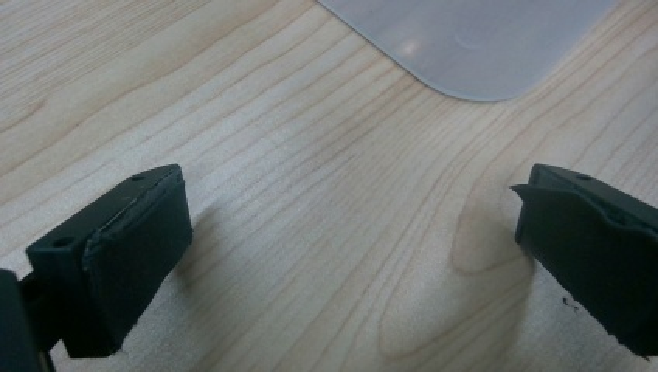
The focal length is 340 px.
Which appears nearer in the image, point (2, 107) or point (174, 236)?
point (174, 236)

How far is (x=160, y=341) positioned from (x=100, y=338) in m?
0.03

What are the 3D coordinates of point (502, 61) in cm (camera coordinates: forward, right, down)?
(12.0, 6.2, -4.5)

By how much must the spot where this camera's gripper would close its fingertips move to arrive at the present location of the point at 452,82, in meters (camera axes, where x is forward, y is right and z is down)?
(0.004, 0.033, -0.038)

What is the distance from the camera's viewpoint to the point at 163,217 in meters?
0.07

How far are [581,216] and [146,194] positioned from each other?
0.09 meters

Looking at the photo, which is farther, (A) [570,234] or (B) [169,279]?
(B) [169,279]

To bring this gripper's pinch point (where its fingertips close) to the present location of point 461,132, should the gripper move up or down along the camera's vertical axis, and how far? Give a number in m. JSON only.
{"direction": "up", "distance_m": 0.019}

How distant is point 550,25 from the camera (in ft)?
0.42

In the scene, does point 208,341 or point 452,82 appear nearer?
point 208,341

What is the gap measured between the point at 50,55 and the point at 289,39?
8.6 cm

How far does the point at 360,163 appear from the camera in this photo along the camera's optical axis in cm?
10.5

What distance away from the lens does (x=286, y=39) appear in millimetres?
123

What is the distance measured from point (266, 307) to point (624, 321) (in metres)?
0.08

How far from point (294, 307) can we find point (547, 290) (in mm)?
69

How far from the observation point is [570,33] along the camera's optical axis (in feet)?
0.41

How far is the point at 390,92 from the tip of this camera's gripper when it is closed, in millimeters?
36

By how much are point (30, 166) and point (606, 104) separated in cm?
18.8

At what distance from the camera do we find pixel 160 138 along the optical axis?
4.22 inches

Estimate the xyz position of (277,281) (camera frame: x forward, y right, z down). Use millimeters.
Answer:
(91, -14, 26)

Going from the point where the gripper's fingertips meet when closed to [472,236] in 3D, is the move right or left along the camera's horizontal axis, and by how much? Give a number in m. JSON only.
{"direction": "right", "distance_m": 0.031}

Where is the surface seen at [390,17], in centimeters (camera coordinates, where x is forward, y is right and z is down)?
(12.7, 2.3, -6.4)

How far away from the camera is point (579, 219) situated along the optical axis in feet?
0.22

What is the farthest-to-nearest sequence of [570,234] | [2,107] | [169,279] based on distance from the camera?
[2,107] > [169,279] > [570,234]

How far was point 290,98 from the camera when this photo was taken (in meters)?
0.11

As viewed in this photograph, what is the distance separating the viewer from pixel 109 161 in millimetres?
104

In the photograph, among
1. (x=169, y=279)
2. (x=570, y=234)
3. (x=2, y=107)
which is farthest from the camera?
(x=2, y=107)
